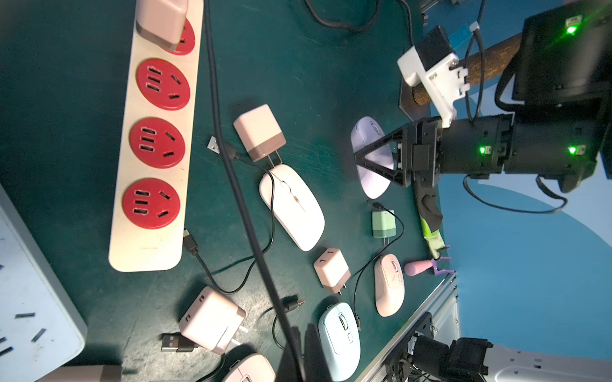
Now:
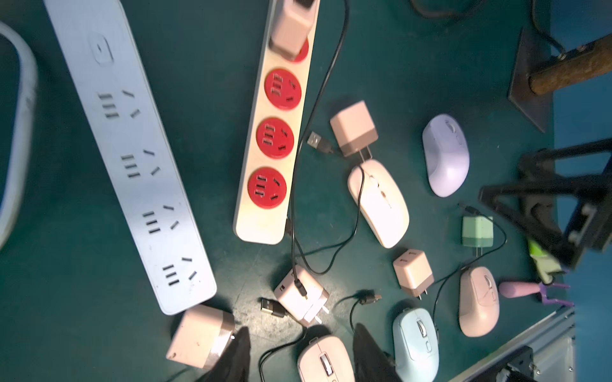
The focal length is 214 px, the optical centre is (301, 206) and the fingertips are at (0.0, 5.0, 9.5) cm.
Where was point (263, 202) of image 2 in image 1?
[147, 222]
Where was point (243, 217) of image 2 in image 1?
[120, 244]
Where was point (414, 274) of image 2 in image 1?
[332, 272]
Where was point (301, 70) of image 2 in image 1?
[187, 65]
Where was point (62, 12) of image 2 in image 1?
out of view
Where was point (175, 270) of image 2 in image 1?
[3, 335]
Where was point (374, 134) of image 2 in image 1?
[281, 139]
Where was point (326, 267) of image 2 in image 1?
[240, 284]
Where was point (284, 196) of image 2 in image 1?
[178, 211]
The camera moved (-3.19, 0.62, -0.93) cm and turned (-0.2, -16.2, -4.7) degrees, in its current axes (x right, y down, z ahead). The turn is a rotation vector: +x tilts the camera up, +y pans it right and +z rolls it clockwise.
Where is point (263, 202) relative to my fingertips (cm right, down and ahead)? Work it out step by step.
In image 1: (147, 222)
Lens distortion: small
Corrected for the turn = (147, 222) rotated by (0.2, 16.2, 4.7) degrees = (224, 210)
Shift in x = 224 - 263 = -39 px
Pixels from centre = 224 - 301 = -77 px
Depth = (focal length · move right - pixels from centre · move ahead) / shift = (214 · (-3.19) - (-77) · (-0.93)) / (-39) = (-682.66 - 71.61) / (-39) = -754.27 / (-39) = 19.3 cm
Right of the camera = (x - centre x) · depth / focal length = (263 - 301) · 19.3 / 214 = -3.4 cm
Down from the camera = (y - centre y) · depth / focal length = (202 - 206) · 19.3 / 214 = -0.4 cm
Offset = (right, down, depth) - fingertips = (-3.4, -0.4, 19.3) - (0.0, 5.0, 9.5) = (-3.4, -5.4, 9.8) cm
Between the fingers? no
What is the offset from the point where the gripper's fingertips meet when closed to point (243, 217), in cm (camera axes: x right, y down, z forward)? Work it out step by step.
In image 1: (120, 244)
Lens distortion: small
Corrected for the turn = (120, 244) rotated by (0.2, 16.2, 4.7) degrees = (204, 227)
Shift in x = 204 - 243 = -39 px
Pixels from centre = 204 - 301 = -97 px
Depth = (focal length · move right - pixels from centre · move ahead) / shift = (214 · (-3.19) - (-97) · (-0.93)) / (-39) = (-682.66 - 90.21) / (-39) = -772.87 / (-39) = 19.8 cm
Right of the camera = (x - centre x) · depth / focal length = (243 - 301) · 19.8 / 214 = -5.4 cm
Down from the camera = (y - centre y) · depth / focal length = (217 - 206) · 19.8 / 214 = 1.0 cm
Offset = (right, down, depth) - fingertips = (-5.4, 1.0, 19.8) - (0.0, 5.0, 9.5) = (-5.4, -4.0, 10.3) cm
Between the fingers? no
